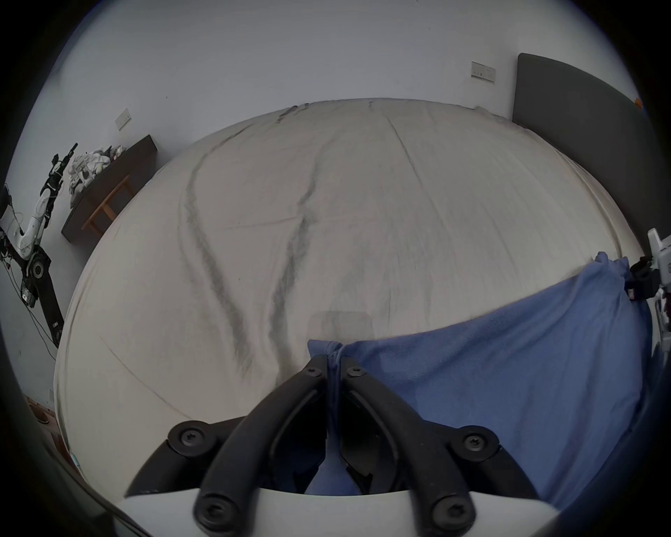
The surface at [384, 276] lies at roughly 15.7 cm from the camera.
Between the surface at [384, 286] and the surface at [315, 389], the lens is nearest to the surface at [315, 389].
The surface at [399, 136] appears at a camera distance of 34.3 cm.
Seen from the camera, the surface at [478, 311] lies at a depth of 12.7 cm.
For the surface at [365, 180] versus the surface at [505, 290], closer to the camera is the surface at [505, 290].
